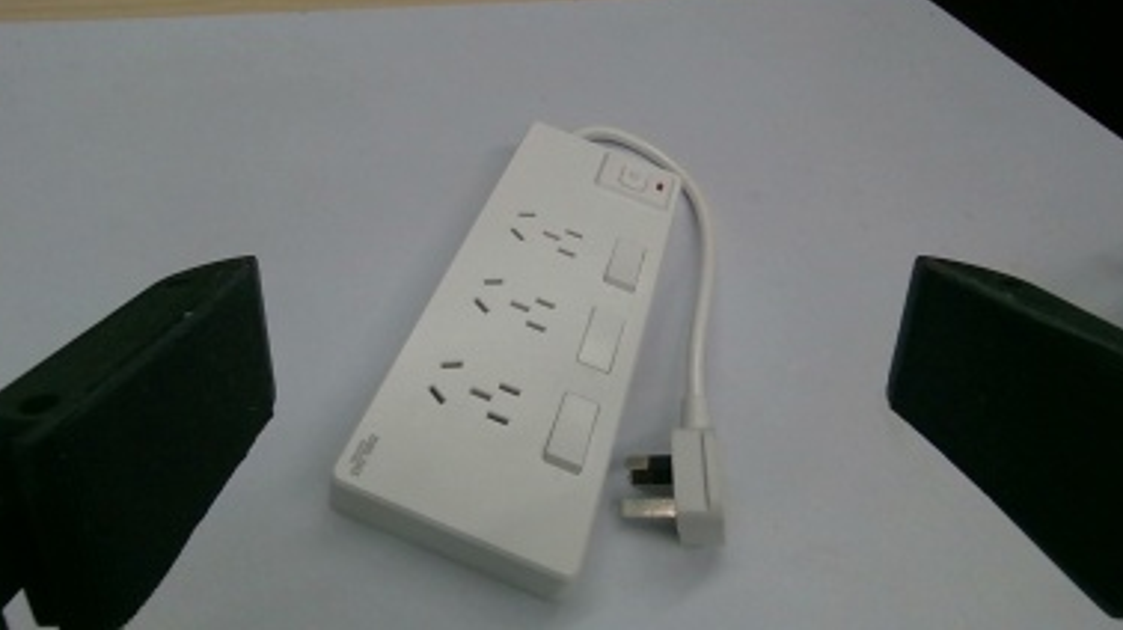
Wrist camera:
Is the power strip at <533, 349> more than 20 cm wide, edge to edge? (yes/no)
No.

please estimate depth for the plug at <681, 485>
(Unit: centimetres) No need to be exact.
22 cm.

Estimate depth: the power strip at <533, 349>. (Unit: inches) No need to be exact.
10 in.

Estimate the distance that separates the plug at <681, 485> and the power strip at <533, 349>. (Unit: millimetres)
73 mm.

